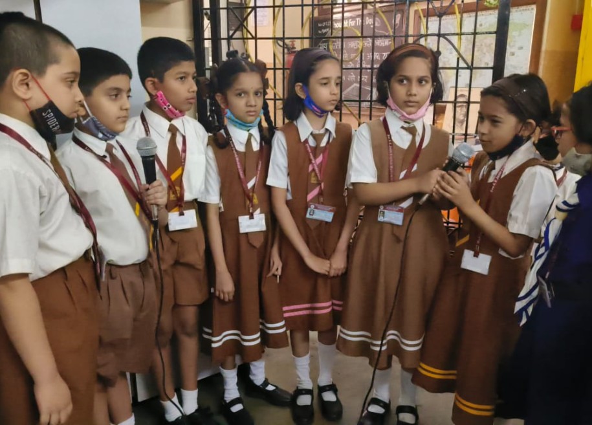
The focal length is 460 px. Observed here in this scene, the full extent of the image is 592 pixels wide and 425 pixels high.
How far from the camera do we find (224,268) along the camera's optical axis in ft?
6.26

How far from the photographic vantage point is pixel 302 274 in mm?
1974

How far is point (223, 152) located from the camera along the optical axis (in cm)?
190

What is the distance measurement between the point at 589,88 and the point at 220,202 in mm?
1335

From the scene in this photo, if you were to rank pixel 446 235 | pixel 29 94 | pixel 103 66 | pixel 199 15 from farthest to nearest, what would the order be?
pixel 199 15 → pixel 446 235 → pixel 103 66 → pixel 29 94

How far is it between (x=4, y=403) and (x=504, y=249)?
1569 millimetres

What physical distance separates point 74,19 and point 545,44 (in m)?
3.10

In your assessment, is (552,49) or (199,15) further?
(552,49)

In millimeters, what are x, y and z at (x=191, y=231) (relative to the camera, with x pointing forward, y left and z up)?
(1836, 420, -78)

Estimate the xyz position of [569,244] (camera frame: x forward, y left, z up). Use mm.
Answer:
(1309, -785, -93)

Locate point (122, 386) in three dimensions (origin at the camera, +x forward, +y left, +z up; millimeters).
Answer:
(1757, 669, -672)

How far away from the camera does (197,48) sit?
2.73 m

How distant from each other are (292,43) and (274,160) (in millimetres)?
2562

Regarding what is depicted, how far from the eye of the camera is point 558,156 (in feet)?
5.56

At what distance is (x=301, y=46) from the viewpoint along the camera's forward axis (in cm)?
321

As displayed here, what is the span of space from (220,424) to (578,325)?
4.99 feet

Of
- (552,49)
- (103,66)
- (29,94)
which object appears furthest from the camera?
(552,49)

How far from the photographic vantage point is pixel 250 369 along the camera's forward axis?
230 centimetres

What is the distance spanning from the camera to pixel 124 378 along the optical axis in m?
1.76

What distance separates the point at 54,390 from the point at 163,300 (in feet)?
2.16

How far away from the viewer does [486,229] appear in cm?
156

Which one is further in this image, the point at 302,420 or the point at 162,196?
the point at 302,420

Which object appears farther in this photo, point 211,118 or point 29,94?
point 211,118
